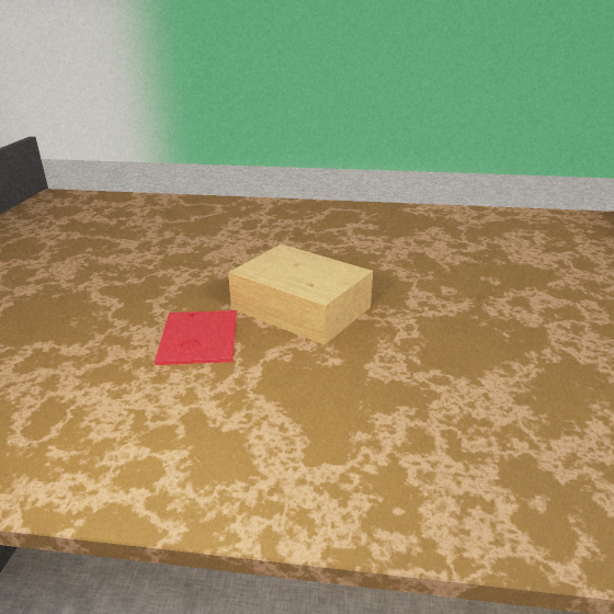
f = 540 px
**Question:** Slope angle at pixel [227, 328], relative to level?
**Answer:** 0°

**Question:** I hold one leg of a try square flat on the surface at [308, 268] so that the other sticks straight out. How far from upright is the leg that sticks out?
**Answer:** 0°

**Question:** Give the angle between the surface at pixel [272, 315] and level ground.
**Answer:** 90°

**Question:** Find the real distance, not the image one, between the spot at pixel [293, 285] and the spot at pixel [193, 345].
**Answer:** 7.9 inches

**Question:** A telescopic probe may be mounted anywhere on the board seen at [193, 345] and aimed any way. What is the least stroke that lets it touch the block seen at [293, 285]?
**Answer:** 0.4 inches

